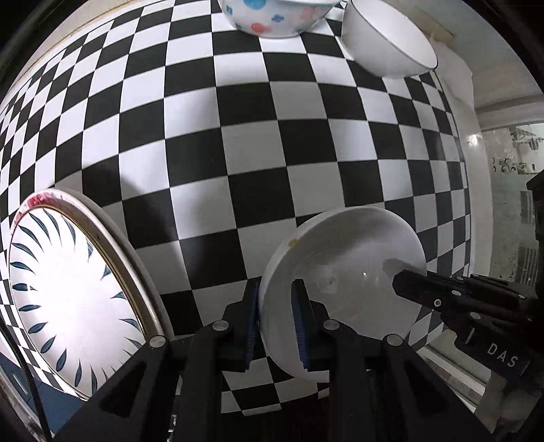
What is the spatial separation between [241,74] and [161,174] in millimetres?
103

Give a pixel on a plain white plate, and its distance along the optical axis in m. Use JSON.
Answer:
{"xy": [343, 272], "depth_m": 0.148}

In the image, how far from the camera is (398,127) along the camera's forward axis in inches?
6.55

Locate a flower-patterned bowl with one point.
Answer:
(272, 17)

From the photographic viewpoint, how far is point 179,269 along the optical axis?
0.458 ft

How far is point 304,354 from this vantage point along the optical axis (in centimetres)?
6.9

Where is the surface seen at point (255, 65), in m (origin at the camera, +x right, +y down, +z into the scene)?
(-0.015, -0.138, 0.135)

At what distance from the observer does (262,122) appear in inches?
5.57

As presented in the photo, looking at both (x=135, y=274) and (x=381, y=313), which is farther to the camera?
(x=381, y=313)

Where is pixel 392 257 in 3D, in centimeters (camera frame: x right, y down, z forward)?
(8.0, 1.8, 12.5)

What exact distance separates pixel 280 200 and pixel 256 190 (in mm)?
19

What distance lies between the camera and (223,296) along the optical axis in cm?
14.8

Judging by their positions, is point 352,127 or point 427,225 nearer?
point 352,127

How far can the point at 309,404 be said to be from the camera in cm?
17.7

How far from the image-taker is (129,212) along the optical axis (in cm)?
12.8

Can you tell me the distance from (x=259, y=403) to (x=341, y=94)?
0.312m

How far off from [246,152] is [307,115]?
0.195 ft

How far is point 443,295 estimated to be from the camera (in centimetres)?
9.2

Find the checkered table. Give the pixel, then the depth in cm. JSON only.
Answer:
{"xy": [237, 143], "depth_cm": 14.0}

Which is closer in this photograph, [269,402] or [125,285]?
[125,285]
